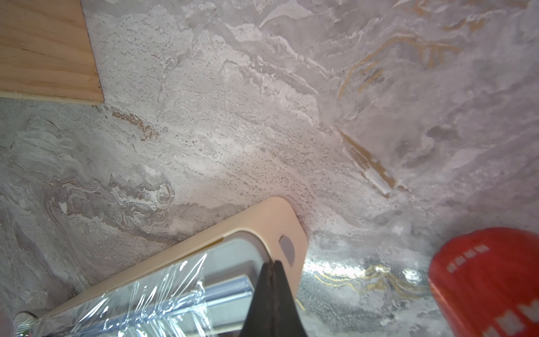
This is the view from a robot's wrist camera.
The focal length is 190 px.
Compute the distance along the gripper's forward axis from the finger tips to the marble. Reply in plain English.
2.6 in.
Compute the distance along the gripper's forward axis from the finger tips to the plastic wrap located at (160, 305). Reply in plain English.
0.4 in.
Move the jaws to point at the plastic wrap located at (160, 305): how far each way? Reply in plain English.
It needs 2.9 in left and 1.8 in down.
